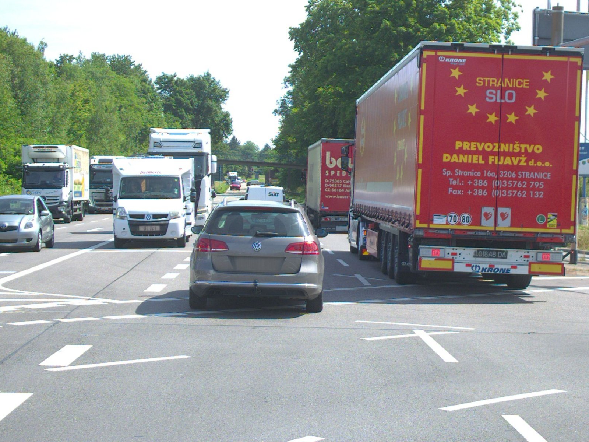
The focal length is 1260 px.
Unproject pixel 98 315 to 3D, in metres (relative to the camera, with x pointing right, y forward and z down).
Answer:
(-2.37, 15.31, 1.14)

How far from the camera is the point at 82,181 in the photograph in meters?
64.8

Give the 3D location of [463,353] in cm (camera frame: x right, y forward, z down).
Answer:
(169, 1261, 132)

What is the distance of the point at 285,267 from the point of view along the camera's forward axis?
50.6 ft

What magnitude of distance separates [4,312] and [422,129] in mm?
7161

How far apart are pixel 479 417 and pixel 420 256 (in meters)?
12.8

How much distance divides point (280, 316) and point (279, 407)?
6.84 m

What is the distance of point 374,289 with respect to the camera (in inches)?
813

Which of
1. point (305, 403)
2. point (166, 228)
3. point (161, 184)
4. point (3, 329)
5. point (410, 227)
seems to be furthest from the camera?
point (161, 184)

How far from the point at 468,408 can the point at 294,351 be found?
3.40 m

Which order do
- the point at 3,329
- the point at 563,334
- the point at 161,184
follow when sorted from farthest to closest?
the point at 161,184, the point at 563,334, the point at 3,329

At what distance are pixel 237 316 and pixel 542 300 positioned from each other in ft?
20.5

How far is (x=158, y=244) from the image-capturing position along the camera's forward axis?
3463 cm

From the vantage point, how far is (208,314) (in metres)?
15.8

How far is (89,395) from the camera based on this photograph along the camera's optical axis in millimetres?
9395

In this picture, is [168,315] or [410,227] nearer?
[168,315]

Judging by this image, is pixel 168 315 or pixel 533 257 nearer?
pixel 168 315

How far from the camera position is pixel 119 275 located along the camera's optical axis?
2271cm

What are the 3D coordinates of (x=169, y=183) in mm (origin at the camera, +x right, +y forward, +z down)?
(-4026, 40619, -1200)

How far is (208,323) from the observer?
585 inches

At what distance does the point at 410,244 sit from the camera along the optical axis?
2248 centimetres

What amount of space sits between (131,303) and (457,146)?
564 cm

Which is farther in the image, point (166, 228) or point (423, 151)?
point (166, 228)
